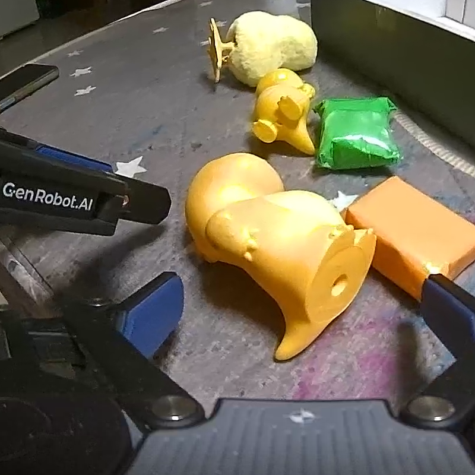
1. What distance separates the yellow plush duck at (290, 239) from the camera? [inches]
About 5.8 inches
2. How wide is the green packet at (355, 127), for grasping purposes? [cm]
About 4.1 centimeters
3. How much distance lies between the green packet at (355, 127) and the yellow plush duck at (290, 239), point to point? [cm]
About 11.9 centimeters
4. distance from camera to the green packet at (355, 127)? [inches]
About 9.9 inches
